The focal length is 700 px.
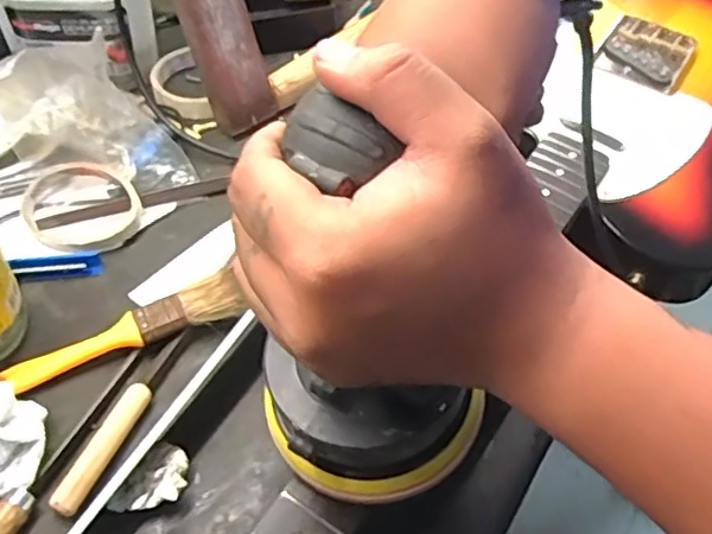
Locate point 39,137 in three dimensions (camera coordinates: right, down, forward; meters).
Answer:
(-0.260, -0.107, 0.582)

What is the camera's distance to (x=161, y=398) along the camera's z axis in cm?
47.5

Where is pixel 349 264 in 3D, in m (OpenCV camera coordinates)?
(-0.002, -0.001, 0.212)

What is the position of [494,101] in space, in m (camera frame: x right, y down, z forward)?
(0.056, -0.067, 0.280)

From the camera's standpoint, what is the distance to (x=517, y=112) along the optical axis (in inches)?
11.17

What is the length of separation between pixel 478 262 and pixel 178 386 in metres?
0.318

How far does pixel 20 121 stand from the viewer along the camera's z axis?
57.0 centimetres

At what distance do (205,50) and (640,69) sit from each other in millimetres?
393

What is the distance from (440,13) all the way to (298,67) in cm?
40.2

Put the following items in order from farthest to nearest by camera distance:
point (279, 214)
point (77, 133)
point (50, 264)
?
point (77, 133) > point (50, 264) > point (279, 214)

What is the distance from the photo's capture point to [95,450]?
0.439m

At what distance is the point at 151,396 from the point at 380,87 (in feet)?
1.055

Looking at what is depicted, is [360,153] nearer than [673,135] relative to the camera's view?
Yes

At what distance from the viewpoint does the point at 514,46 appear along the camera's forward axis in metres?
0.274

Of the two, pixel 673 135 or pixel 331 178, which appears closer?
pixel 331 178

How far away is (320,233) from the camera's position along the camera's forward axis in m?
0.216

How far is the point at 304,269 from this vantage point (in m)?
0.215

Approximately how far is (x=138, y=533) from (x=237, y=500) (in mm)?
61

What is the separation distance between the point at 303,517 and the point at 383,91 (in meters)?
0.248

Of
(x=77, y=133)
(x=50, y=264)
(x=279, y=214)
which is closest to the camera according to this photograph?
(x=279, y=214)

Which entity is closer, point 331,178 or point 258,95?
point 331,178

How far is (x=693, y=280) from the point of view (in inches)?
20.76

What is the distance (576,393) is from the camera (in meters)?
0.239
